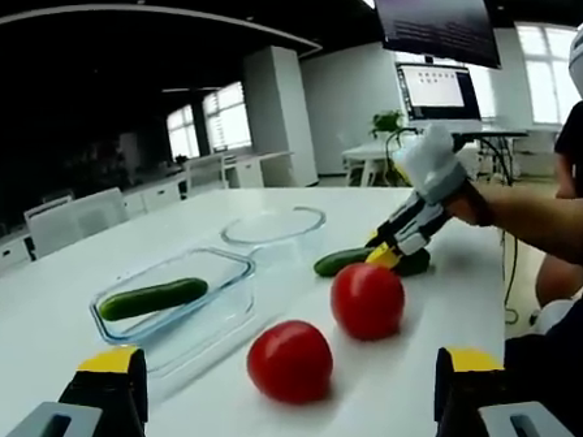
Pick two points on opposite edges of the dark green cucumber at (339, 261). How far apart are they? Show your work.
Real span ≈ 7.6 cm
Edges: (316, 272), (367, 248)
Apparent span = √((367 - 316)² + (272 - 248)²) = 56 px
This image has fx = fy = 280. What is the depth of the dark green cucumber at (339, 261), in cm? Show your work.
Distance = focal length · real span / apparent span = 280 · 7.6 / 56 = 38.0 cm
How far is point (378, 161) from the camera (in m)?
2.28
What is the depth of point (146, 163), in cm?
368.8
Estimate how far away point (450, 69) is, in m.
0.81
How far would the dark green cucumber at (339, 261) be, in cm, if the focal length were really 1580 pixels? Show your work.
Distance = focal length · real span / apparent span = 1580 · 7.6 / 56 = 214.4 cm
